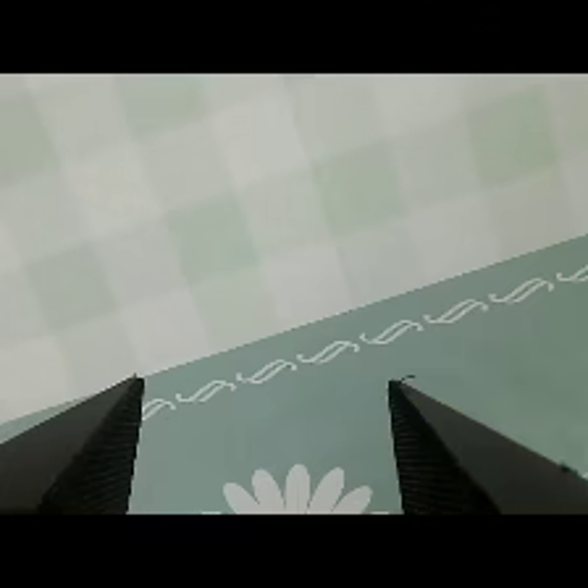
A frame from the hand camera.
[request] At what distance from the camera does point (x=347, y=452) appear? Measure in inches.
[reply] 13.6
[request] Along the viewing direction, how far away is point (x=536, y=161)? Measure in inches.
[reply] 12.2
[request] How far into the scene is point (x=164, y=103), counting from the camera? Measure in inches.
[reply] 12.1
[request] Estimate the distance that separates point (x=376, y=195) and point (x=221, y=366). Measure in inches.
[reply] 4.7
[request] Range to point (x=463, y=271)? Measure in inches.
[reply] 12.7
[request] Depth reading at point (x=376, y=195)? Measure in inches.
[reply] 12.4
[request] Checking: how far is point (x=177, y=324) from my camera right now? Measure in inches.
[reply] 13.0
